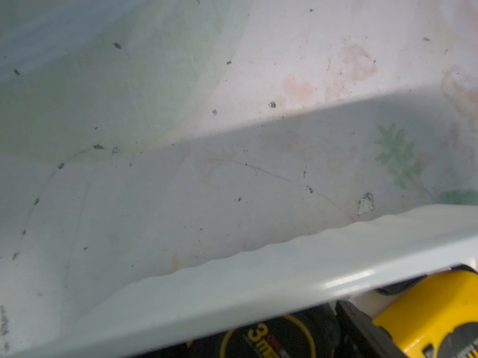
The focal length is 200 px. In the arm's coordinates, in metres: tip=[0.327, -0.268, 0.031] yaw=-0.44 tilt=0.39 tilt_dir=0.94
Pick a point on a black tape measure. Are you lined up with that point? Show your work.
Black tape measure: at (269, 339)
Spot straight below the gripper: (255, 305)
Offset right in the image ≈ 0.004 m
Offset up in the image ≈ -0.001 m
Image right, in the arm's axes = (cos(yaw), sin(yaw)) = (cos(-0.44), sin(-0.44)) = (0.905, -0.426)
Image up, in the arm's axes = (-sin(yaw), cos(yaw)) = (0.426, 0.905)
Move = offset right × image right + offset up × image up = 0.004 × (0.905, -0.426) + (-0.001) × (0.426, 0.905) = (0.003, -0.003) m
Goal = tip + move = (0.327, -0.268) + (0.003, -0.003) = (0.330, -0.271) m
Length of the move = √(0.003² + (-0.003)²) = 0.004 m
Lined up (within 0.02 m)? 0.004 < 0.02, so yes
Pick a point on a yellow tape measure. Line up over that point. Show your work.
Yellow tape measure: at (472, 316)
Spot straight below the gripper: (255, 305)
Offset right in the image ≈ 0.101 m
Offset up in the image ≈ -0.006 m
Image right, in the arm's axes = (cos(yaw), sin(yaw)) = (cos(-0.44), sin(-0.44)) = (0.905, -0.426)
Image up, in the arm's axes = (-sin(yaw), cos(yaw)) = (0.426, 0.905)
Move = offset right × image right + offset up × image up = 0.101 × (0.905, -0.426) + (-0.006) × (0.426, 0.905) = (0.089, -0.048) m
Goal = tip + move = (0.327, -0.268) + (0.089, -0.048) = (0.416, -0.316) m
Length of the move = √(0.089² + (-0.048)²) = 0.101 m
Lined up to begin with (within 0.02 m)? 0.101 ≥ 0.02, so no
